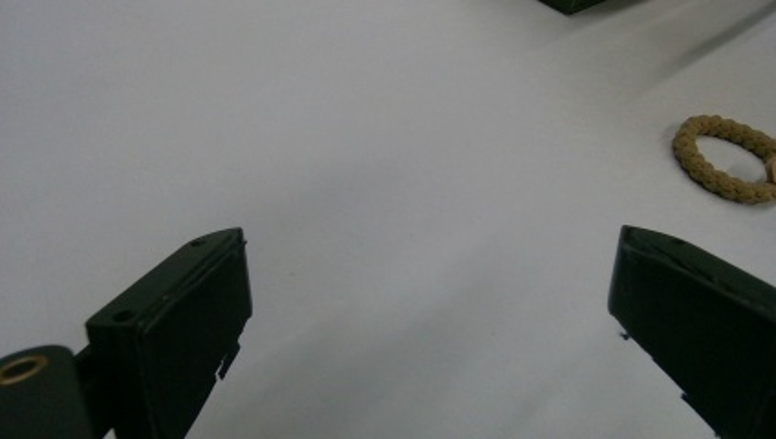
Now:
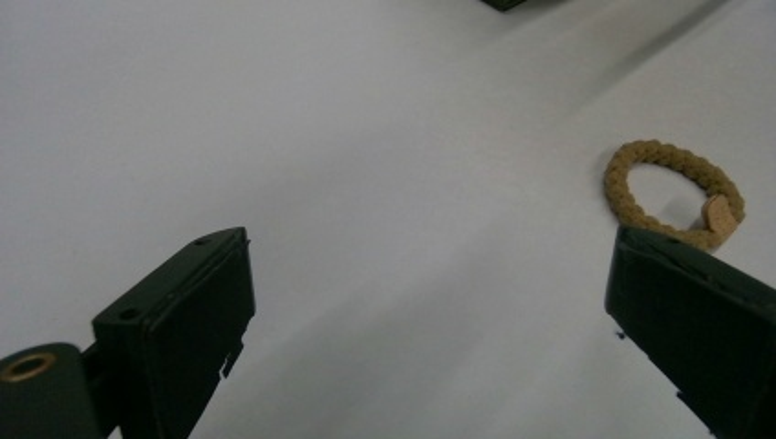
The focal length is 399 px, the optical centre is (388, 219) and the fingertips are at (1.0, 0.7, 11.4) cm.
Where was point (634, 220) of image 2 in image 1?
[705, 173]
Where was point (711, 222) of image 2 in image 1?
[773, 176]
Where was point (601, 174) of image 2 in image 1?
[670, 141]
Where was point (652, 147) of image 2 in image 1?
[715, 121]
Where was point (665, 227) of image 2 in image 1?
[734, 179]
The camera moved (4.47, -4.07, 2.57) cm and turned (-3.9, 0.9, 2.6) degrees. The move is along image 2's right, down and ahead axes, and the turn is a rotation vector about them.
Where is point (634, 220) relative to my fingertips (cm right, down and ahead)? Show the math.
Same point in image 1: (705, 173)
Lens distortion: small
Without the rotation = (705, 173) rotated by (3.9, -0.9, -2.6) degrees = (695, 132)
Parallax in y = 132 - 220 = -88 px
Pixels from centre = 132 - 219 = -87 px
Depth = (focal length × move down - pixels from centre × move ahead) / parallax = (399 × (-4.07) - (-87) × 2.57) / (-88) = (-1623.93 - (-223.59)) / (-88) = -1400.34 / (-88) = 15.9 cm
Right of the camera = (x - centre x) × depth / focal length = (634 - 388) × 15.9 / 399 = 9.8 cm
Down from the camera = (y - centre y) × depth / focal length = (220 - 219) × 15.9 / 399 = 0.0 cm
From the fingertips = (right, down, depth) - fingertips = (9.8, 0.0, 15.9) - (1.0, 0.7, 11.4) = (8.8, -0.7, 4.5) cm
If I closed now, would that point be between the fingertips? no
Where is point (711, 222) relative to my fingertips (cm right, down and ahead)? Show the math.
Same point in image 1: (773, 176)
Lens distortion: small
Without the rotation = (773, 176) rotated by (3.9, -0.9, -2.6) degrees = (762, 132)
Parallax in y = 132 - 222 = -90 px
Pixels from centre = 132 - 219 = -87 px
Depth = (focal length × move down - pixels from centre × move ahead) / parallax = (399 × (-4.07) - (-87) × 2.57) / (-90) = (-1623.93 - (-223.59)) / (-90) = -1400.34 / (-90) = 15.6 cm
Right of the camera ≈ 12.8 cm
Down from the camera ≈ 0.1 cm
From the fingertips = (right, down, depth) - fingertips = (12.8, 0.1, 15.6) - (1.0, 0.7, 11.4) = (11.8, -0.6, 4.2) cm
If I closed now, would that point be between the fingertips? no
